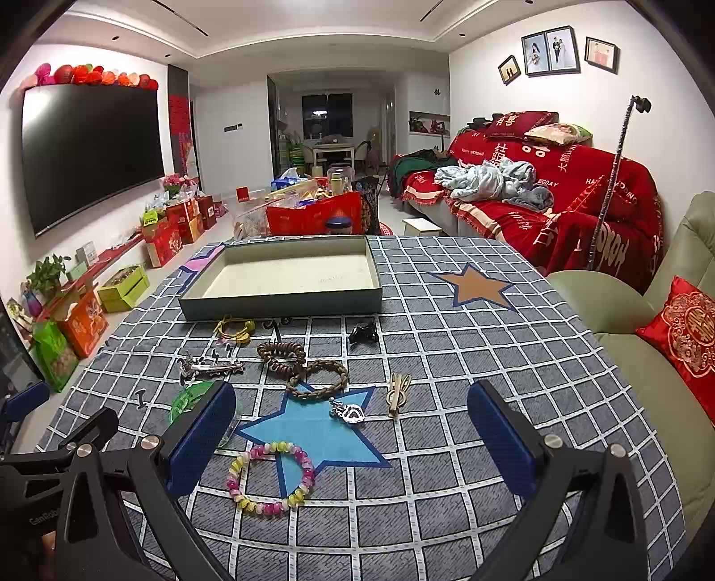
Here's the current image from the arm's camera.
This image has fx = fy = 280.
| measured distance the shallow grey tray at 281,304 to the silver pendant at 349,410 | 17.4 cm. |
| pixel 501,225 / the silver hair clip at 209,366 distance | 129.9 cm. |
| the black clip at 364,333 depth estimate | 31.1 cm. |
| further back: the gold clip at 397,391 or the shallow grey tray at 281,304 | The shallow grey tray. |
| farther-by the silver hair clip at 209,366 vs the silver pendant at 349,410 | 3.8 cm. |
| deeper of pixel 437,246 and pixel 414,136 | Pixel 414,136. |
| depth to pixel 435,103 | 367.8 cm. |
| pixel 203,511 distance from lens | 14.5 cm. |
